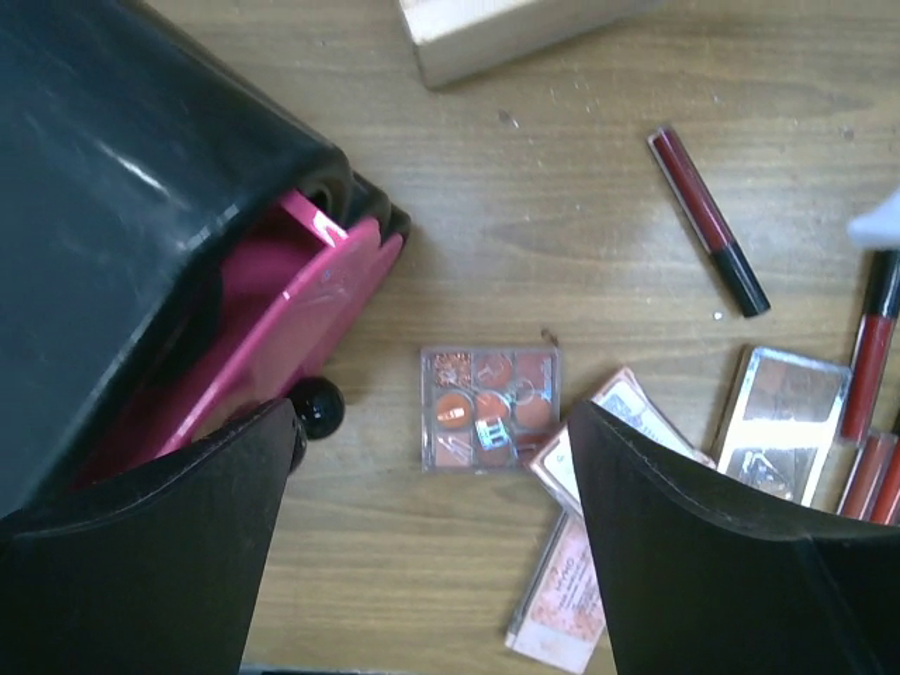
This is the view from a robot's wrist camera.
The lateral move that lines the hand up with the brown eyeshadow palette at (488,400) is 2.4cm to the right.
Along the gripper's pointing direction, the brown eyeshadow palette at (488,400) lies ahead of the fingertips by 7.7cm.
